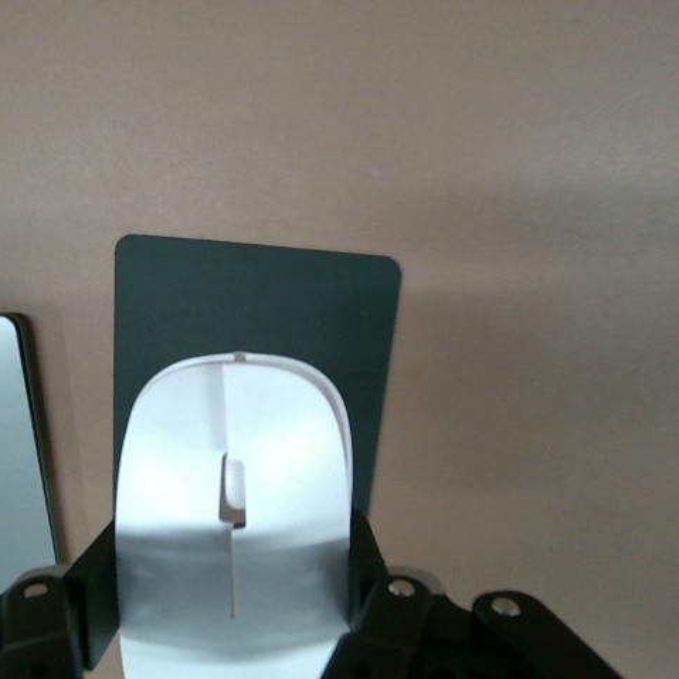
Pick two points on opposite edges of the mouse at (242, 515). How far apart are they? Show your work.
Real size ~ 5.7 cm
Endpoints: (115, 515), (349, 515)
Size in the image = 349 - 115 = 234 px
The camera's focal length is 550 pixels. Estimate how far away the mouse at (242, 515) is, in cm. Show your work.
Distance from the camera = focal length * real size / size in the image = 550 * 5.7 / 234 = 13.4 cm
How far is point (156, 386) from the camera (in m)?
0.136
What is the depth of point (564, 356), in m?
0.306
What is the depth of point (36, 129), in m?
0.307
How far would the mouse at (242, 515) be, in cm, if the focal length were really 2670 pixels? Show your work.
Distance from the camera = focal length * real size / size in the image = 2670 * 5.7 / 234 = 65.0 cm
